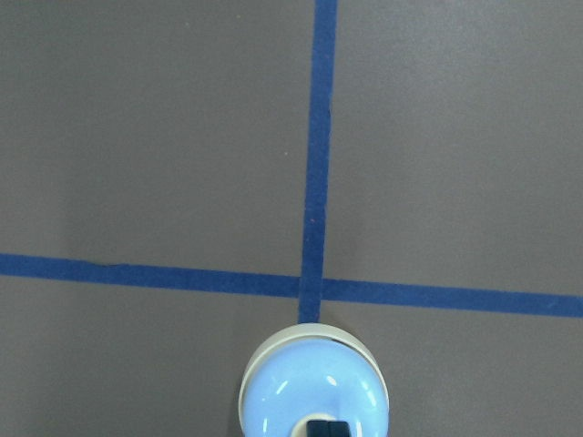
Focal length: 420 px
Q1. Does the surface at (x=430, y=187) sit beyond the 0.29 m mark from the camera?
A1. No

